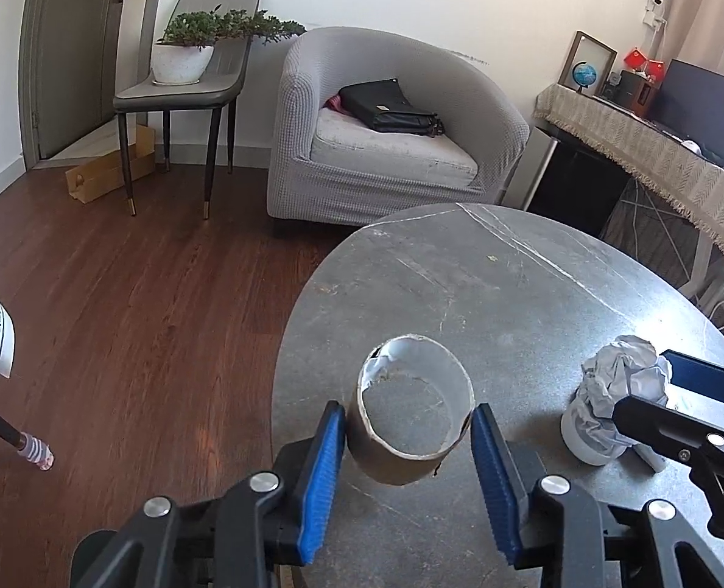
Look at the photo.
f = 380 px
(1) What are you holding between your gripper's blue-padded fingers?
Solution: A cardboard ring
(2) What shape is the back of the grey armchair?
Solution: Curved
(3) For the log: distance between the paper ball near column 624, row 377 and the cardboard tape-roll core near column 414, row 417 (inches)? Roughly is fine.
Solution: approx 4 in
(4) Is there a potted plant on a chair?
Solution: Yes, there is
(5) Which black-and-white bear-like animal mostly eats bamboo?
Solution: The giant panda
